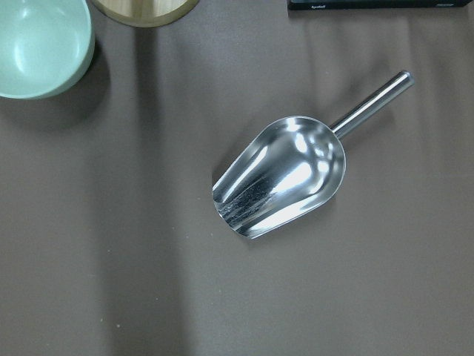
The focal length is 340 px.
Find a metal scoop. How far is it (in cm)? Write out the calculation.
Position in the image: (289, 172)
Edges: (287, 117), (344, 174)
Span in the image = sqrt((344 - 287)**2 + (174 - 117)**2) = 81 px
Physical span ~ 8.3 cm
Depth = focal length * physical span / span in the image = 340 * 8.3 / 81 = 34.8 cm
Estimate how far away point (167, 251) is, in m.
0.386
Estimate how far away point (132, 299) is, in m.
0.384
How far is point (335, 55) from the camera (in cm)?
39.7
